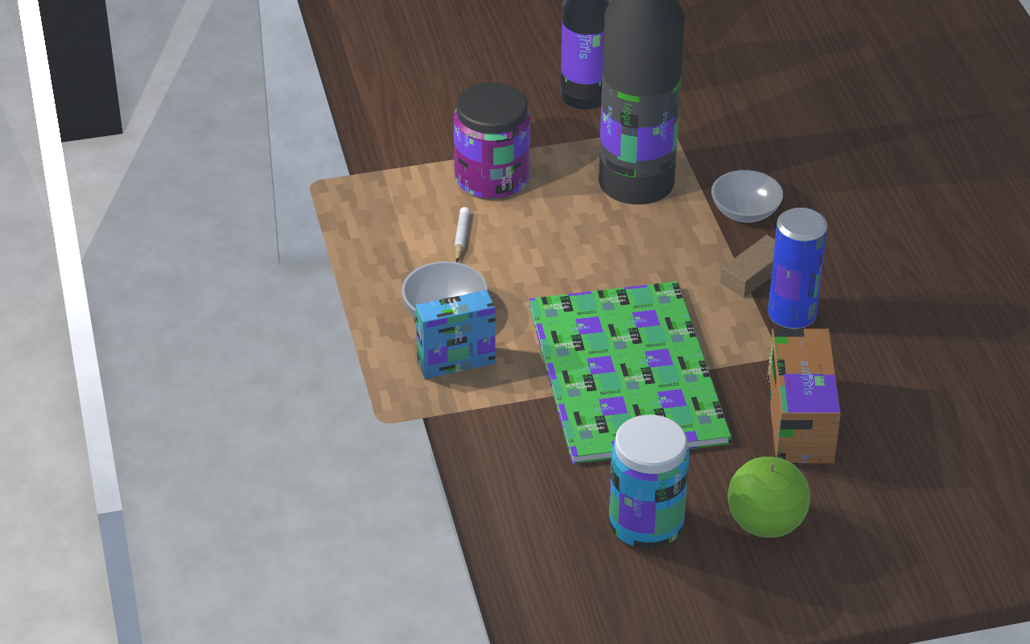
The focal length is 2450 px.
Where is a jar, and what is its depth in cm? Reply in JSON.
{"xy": [648, 481], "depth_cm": 235.2}
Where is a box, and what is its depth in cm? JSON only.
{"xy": [749, 267], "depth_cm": 269.7}
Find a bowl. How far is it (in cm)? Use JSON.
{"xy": [747, 196], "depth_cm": 281.9}
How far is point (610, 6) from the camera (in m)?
2.68
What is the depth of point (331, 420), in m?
3.65
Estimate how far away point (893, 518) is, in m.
2.46
